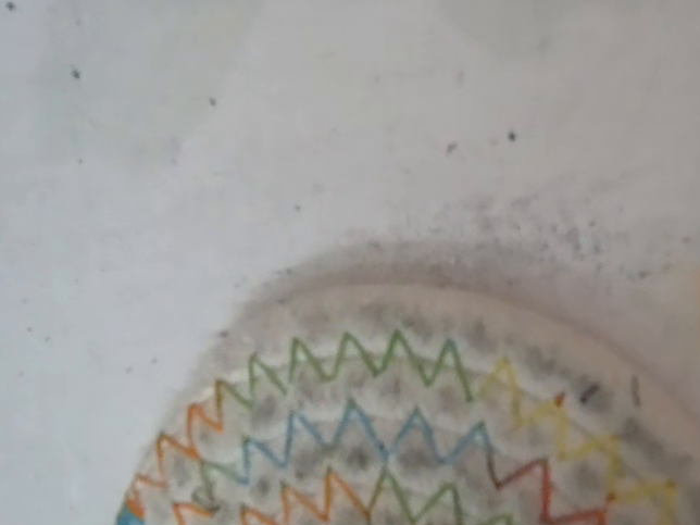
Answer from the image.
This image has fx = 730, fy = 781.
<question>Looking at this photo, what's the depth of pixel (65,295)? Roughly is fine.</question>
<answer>Roughly 125 millimeters from the viewpoint.</answer>
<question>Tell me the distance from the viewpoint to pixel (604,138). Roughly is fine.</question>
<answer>Around 87 millimeters.</answer>
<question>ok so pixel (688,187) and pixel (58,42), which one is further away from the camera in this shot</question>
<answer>pixel (58,42)</answer>
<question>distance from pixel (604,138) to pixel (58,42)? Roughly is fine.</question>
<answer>Around 84 millimeters, point to point.</answer>
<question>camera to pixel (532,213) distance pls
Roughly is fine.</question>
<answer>Close to 91 millimeters.</answer>
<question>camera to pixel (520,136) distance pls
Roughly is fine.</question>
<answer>Roughly 91 millimeters.</answer>
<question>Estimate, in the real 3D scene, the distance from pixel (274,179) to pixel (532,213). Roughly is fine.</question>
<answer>I get 37 millimeters.</answer>
